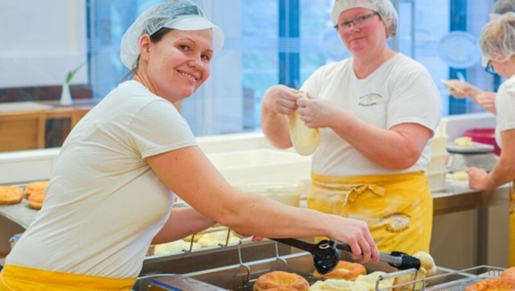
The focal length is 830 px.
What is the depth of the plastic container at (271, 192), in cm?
326.4
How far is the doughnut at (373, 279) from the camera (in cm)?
225.2
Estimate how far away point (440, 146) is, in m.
4.05
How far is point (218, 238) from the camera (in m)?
2.87
